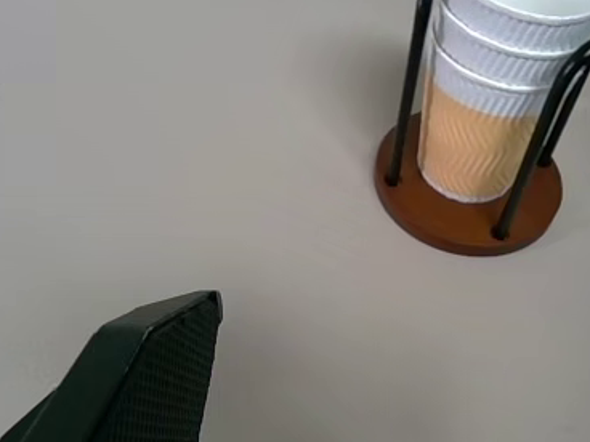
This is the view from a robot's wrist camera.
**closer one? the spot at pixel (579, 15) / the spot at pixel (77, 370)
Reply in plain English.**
In the depth comparison of the spot at pixel (579, 15) and the spot at pixel (77, 370), the closer one is the spot at pixel (77, 370).

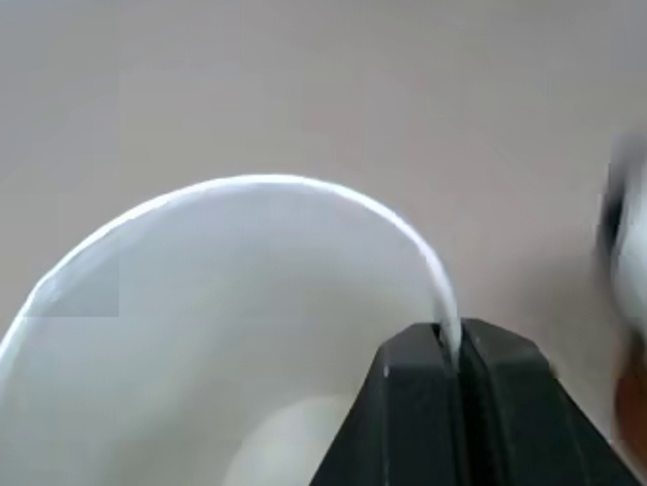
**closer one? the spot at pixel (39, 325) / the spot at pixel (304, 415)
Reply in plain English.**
In the depth comparison of the spot at pixel (39, 325) and the spot at pixel (304, 415), the closer one is the spot at pixel (39, 325).

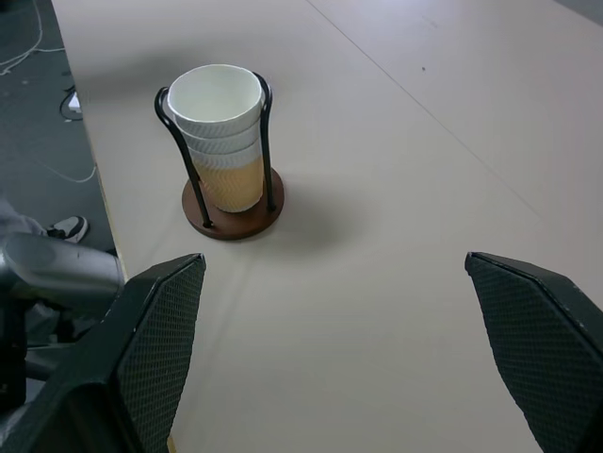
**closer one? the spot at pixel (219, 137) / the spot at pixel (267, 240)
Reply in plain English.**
In the depth comparison of the spot at pixel (219, 137) and the spot at pixel (267, 240), the closer one is the spot at pixel (219, 137).

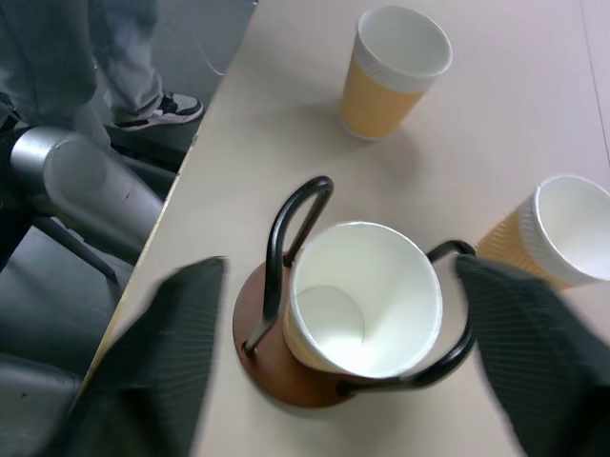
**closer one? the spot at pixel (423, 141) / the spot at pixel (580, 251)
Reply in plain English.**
In the depth comparison of the spot at pixel (423, 141) and the spot at pixel (580, 251), the closer one is the spot at pixel (580, 251).

